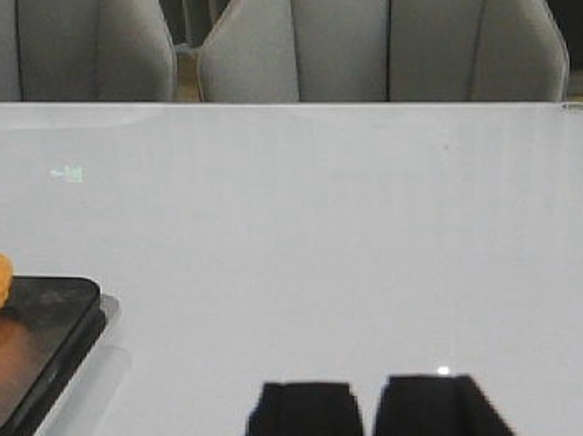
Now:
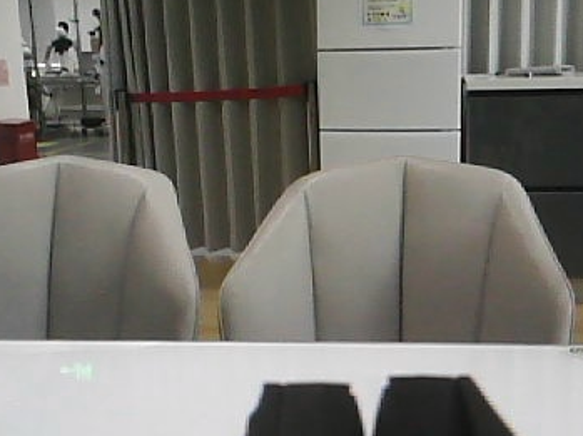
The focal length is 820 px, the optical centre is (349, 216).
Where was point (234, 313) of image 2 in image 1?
[214, 79]
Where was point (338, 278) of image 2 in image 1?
[322, 45]
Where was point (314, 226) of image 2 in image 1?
out of view
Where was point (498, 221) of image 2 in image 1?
out of view
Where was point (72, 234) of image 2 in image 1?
out of view
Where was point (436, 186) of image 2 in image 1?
out of view
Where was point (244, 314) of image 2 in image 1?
[224, 82]
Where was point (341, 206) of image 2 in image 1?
out of view
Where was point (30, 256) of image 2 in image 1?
out of view
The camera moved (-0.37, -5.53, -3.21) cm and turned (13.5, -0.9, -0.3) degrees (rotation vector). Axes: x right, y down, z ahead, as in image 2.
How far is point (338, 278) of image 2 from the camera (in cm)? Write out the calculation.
Same point in image 1: (322, 45)
Lens distortion: small
Corrected for the turn = (322, 45) rotated by (-13.5, 0.9, 0.3) degrees = (336, 241)
Shift in y = 241 − 278 = -37 px
Pixels from centre = 241 − 216 = 25 px
Depth = (focal length × move down − pixels from centre × move ahead) / shift = (820 × (-5.53) − 25 × (-3.21)) / (-37) = (-4534.6 − (-80.25)) / (-37) = -4454.35 / (-37) = 120.4 cm
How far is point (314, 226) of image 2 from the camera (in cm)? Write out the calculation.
Same point in image 1: out of view, so can't triangulate
Depth ≈ 121.9 cm
